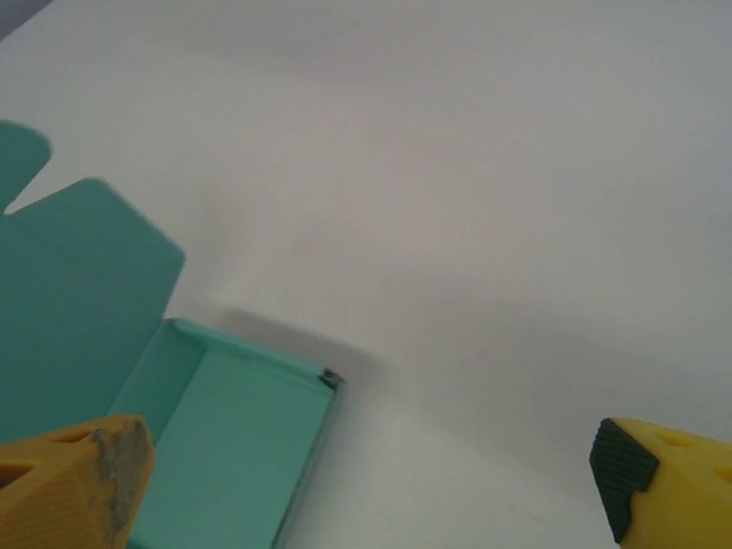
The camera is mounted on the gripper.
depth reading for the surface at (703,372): 0.245 meters
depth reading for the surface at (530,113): 0.358 meters
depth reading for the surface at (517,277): 0.291 meters
